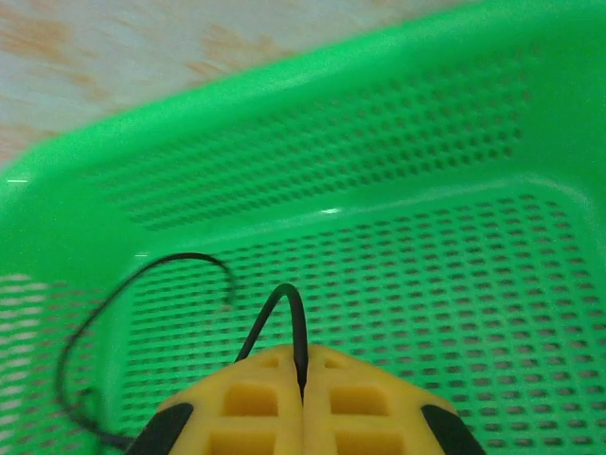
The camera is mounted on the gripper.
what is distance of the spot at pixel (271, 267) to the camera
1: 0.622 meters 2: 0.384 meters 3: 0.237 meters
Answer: 3
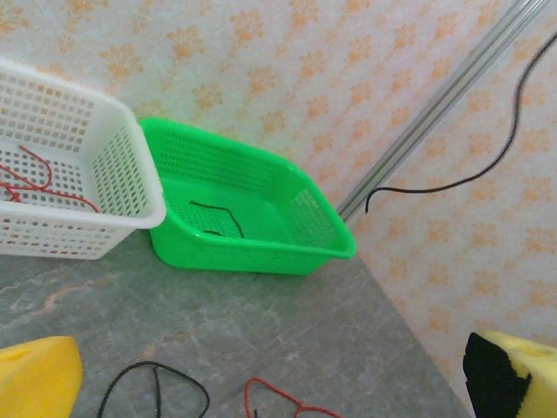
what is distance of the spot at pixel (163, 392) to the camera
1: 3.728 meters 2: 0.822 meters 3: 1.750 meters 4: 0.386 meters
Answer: 4
